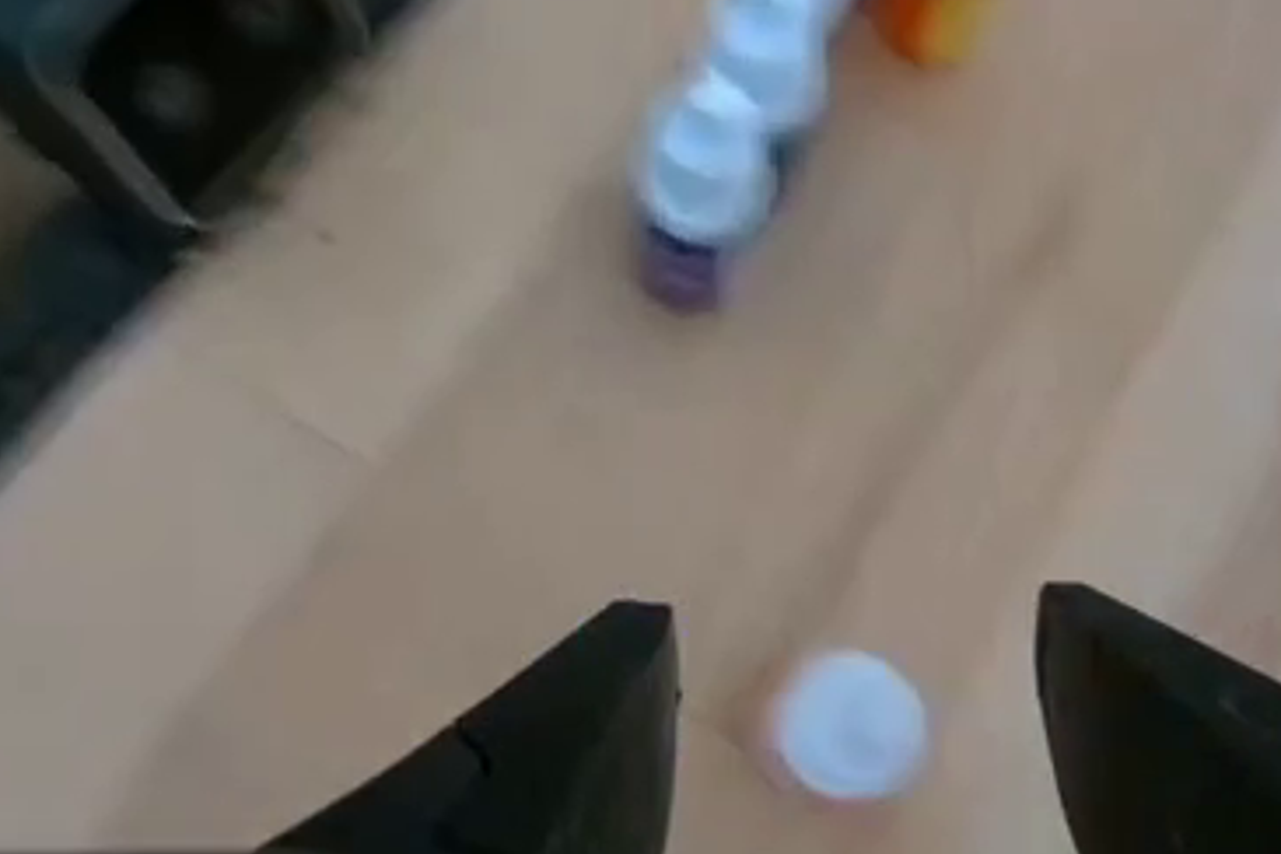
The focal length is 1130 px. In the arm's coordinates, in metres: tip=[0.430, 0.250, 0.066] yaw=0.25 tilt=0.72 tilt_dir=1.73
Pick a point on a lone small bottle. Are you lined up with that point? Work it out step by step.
Lone small bottle: at (848, 726)
Spot straight below the gripper: (818, 671)
Gap right in the picture ≈ 0.003 m
Gap up in the picture ≈ -0.007 m
Picture right, in the arm's axes = (cos(yaw), sin(yaw)) = (cos(0.25), sin(0.25)) = (0.969, 0.247)
Picture up, in the arm's axes = (-sin(yaw), cos(yaw)) = (-0.247, 0.969)
Move = gap right × picture right + gap up × picture up = 0.003 × (0.969, 0.247) + (-0.007) × (-0.247, 0.969) = (0.005, -0.006) m
Target = tip + move = (0.430, 0.250) + (0.005, -0.006) = (0.435, 0.244) m
Distance to move = √(0.005² + (-0.006)²) = 0.008 m
Lined up (within 0.02 m)? 0.008 < 0.02, so yes
